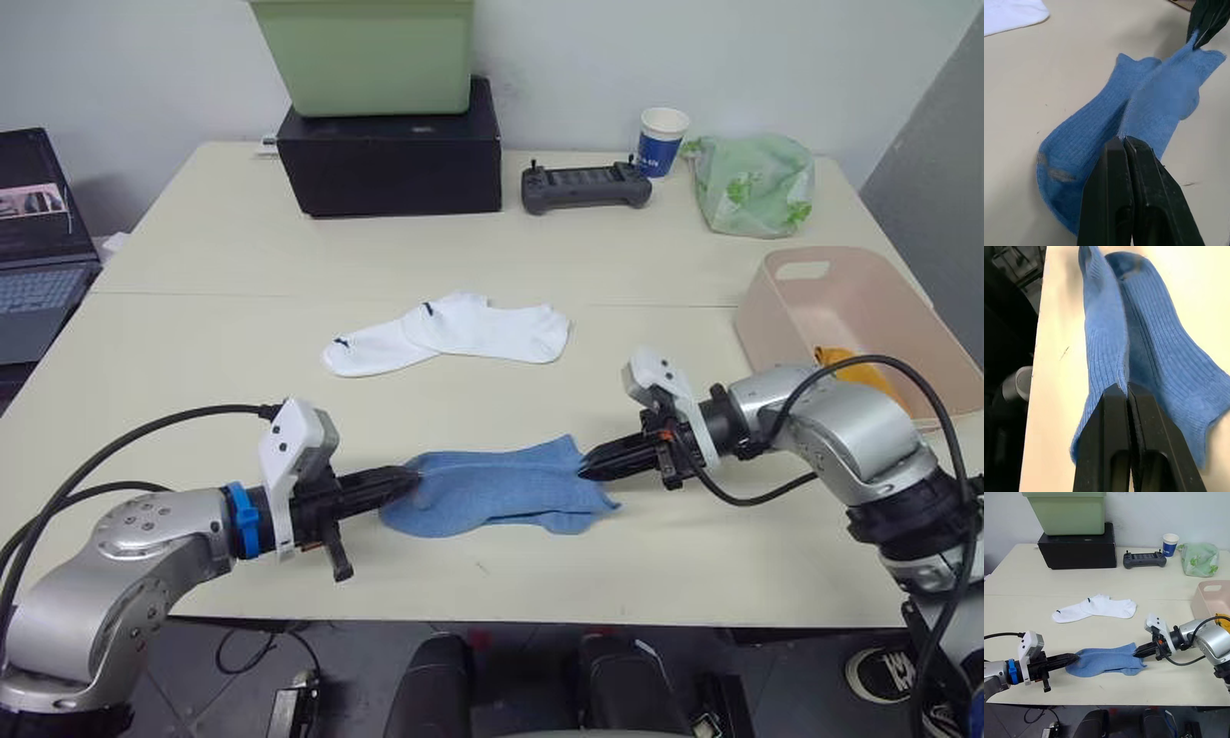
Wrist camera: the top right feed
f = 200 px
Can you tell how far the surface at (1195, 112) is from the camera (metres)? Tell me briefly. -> About 0.221 m from the camera.
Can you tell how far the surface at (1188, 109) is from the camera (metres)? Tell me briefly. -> About 0.205 m from the camera.
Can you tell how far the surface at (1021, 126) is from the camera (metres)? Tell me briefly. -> About 0.161 m from the camera.
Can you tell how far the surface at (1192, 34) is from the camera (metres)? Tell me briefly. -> About 0.192 m from the camera.
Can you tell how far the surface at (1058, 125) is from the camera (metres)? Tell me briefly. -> About 0.166 m from the camera.
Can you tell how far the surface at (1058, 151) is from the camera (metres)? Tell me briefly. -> About 0.151 m from the camera.
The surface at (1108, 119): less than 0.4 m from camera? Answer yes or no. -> yes
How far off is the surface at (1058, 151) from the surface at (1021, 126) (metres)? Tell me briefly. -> I'd say 0.037 m.
